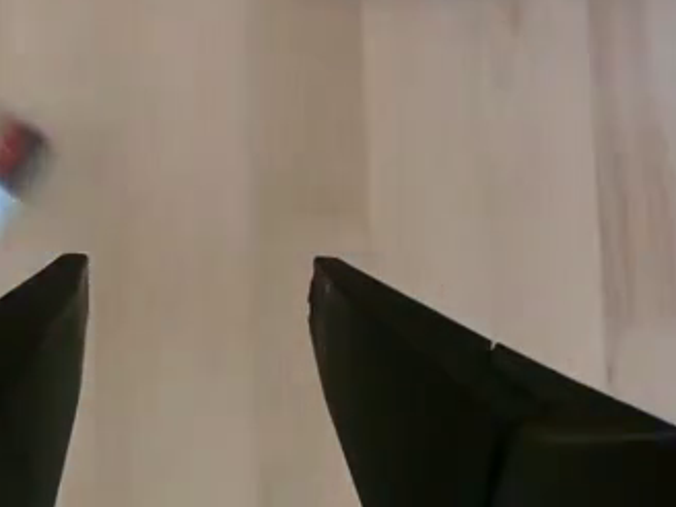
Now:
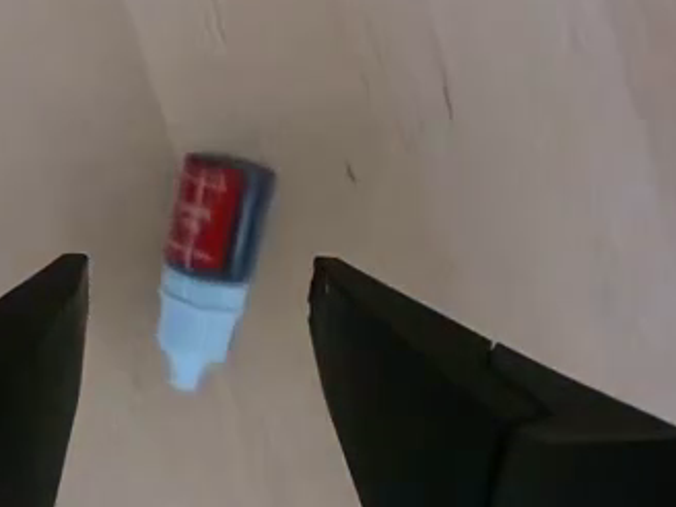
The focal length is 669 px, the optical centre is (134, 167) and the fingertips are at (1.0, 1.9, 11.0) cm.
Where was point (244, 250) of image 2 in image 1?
[22, 175]
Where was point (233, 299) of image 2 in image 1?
[7, 198]
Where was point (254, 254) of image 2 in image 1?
[27, 183]
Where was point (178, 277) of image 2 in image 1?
out of view
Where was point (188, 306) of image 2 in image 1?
out of view
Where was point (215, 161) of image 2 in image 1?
[22, 125]
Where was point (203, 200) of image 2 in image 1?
[7, 140]
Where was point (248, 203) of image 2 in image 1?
[34, 153]
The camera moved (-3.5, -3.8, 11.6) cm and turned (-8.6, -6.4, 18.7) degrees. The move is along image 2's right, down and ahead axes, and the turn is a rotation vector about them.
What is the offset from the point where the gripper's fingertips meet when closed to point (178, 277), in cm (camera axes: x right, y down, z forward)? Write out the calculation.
In image 1: out of view, so can't triangulate
Depth by eye ≈ 13.6 cm
Right of the camera = (x − centre x) × depth ÷ focal length = (178 − 134) × 13.6 ÷ 669 = 0.9 cm
Down from the camera = (y − centre y) × depth ÷ focal length = (277 − 167) × 13.6 ÷ 669 = 2.2 cm
From the fingertips = (right, down, depth) − fingertips = (0.9, 2.2, 13.6) − (1.0, 1.9, 11.0) = (-0.1, 0.3, 2.6) cm
Between the fingers? no
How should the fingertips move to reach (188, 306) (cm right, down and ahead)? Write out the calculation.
In image 1: out of view, so can't triangulate
Depth by eye ≈ 13.6 cm
Right of the camera = (x − centre x) × depth ÷ focal length = (188 − 134) × 13.6 ÷ 669 = 1.1 cm
Down from the camera = (y − centre y) × depth ÷ focal length = (306 − 167) × 13.6 ÷ 669 = 2.8 cm
From the fingertips = (right, down, depth) − fingertips = (1.1, 2.8, 13.6) − (1.0, 1.9, 11.0) = (0.1, 0.9, 2.6) cm
Between the fingers? no
